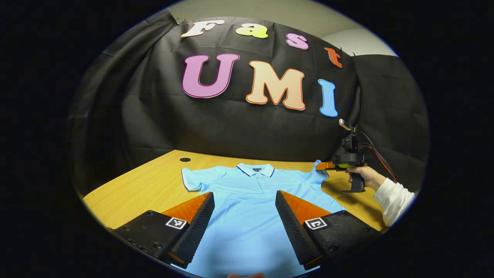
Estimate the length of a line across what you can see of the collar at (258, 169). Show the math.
Physical size ≈ 13.7 cm
Edge pixels: (240, 169), (274, 170)
Apparent size = √((274 - 240)² + (170 - 169)²) = 34 px
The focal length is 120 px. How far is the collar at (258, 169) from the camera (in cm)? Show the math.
Depth = focal length × physical size / apparent size = 120 × 13.7 / 34 = 48.4 cm
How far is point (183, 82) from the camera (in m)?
0.57
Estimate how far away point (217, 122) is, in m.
0.62
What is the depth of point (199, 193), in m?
0.28
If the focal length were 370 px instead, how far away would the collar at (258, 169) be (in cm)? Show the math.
Depth = focal length × physical size / apparent size = 370 × 13.7 / 34 = 149.1 cm
